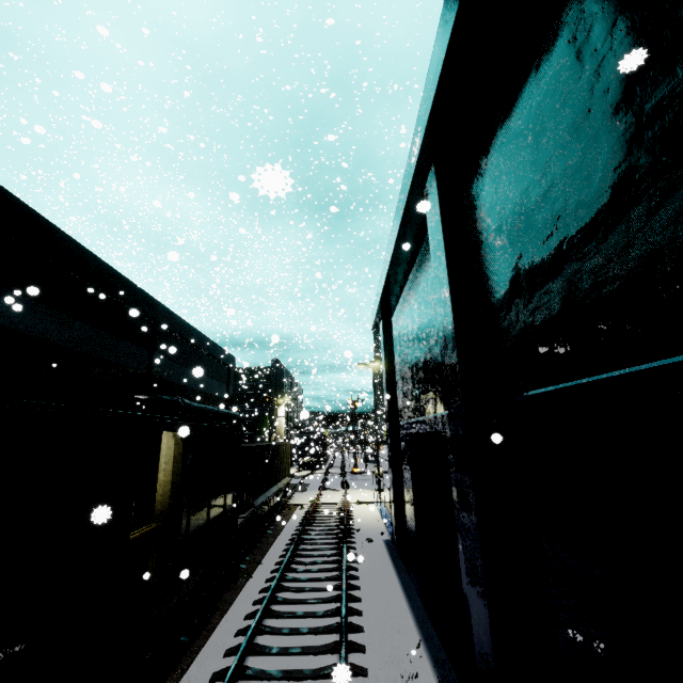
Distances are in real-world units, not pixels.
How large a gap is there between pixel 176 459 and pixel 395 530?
30.2 feet

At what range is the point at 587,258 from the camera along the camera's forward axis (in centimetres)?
350

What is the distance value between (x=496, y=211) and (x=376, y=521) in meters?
18.0

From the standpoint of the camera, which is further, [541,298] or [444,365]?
[444,365]

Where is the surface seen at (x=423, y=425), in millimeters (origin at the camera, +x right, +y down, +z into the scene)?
(2600, 2668, 10875)

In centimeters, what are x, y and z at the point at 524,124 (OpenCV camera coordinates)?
(246, -292, 459)

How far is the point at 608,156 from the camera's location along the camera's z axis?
126 inches

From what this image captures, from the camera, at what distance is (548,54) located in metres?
4.05

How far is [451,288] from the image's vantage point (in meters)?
6.34

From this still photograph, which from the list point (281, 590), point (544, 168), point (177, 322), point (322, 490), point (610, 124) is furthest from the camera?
point (322, 490)

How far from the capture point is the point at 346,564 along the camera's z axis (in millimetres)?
11906

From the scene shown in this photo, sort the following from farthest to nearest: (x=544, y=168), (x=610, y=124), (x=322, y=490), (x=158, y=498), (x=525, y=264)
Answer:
1. (x=322, y=490)
2. (x=158, y=498)
3. (x=525, y=264)
4. (x=544, y=168)
5. (x=610, y=124)

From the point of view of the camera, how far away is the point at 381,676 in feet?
21.6

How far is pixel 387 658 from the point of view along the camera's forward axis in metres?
7.12

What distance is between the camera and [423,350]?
10594 millimetres

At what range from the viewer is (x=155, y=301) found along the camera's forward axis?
1611cm

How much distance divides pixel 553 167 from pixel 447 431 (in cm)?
607

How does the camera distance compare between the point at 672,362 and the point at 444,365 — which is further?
the point at 444,365

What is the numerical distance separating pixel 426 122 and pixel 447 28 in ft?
4.62

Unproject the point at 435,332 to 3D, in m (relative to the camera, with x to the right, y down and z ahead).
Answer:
(2.52, -0.24, 9.12)

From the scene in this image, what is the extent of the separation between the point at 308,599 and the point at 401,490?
20.4 ft

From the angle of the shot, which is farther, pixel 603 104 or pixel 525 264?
pixel 525 264

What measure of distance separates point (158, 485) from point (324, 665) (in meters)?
8.37
